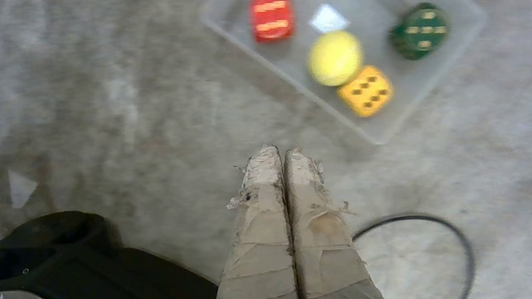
If I tell someone standing where the camera is to look right of the yellow die at (365, 93) to find the red die at (267, 25), is that correct advice?
No
Someone sees this photo reflected in a mirror. Which half, right or left, should they look at to find the yellow die at (365, 93)?
Left
